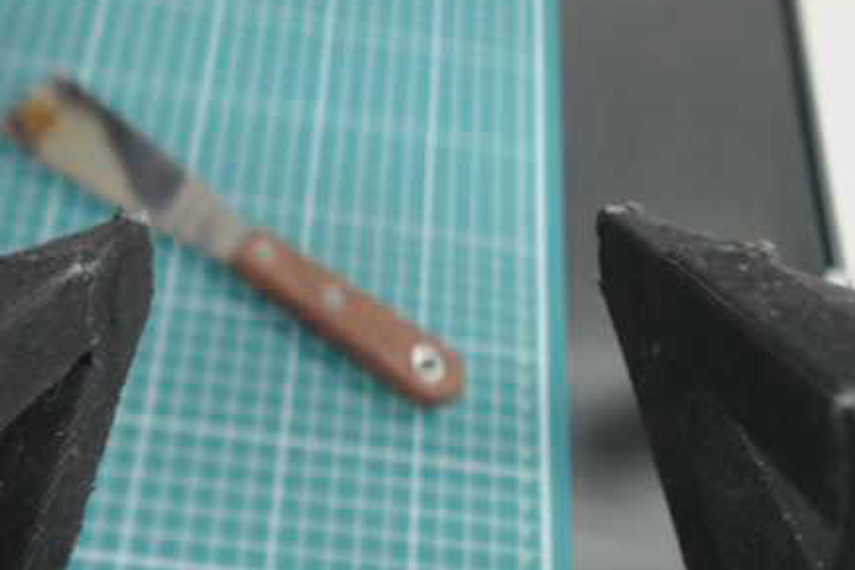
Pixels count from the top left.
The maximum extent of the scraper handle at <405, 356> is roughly 0.099 m.
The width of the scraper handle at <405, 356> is 0.023 m.
